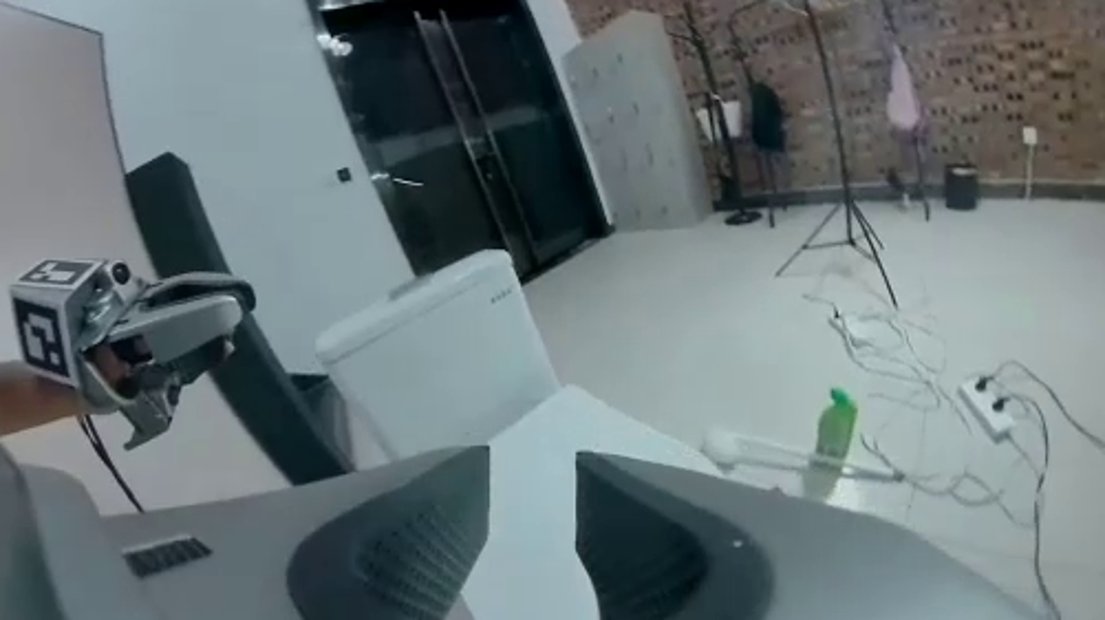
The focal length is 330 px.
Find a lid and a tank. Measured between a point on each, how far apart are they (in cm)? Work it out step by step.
Lid: at (534, 579), depth ≈ 32.9 cm
Tank: at (433, 343), depth ≈ 52.7 cm
Difference in the image plane ≈ 31.2 cm
Depth difference = 52.7 − 32.9 = 19.8 cm
Distance = √(difference in the image plane² + depth difference²) = √(31.2² + 19.8²) = 37.0 cm
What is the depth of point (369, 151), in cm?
210.5
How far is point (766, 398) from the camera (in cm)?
86.4
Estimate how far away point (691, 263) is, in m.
1.995
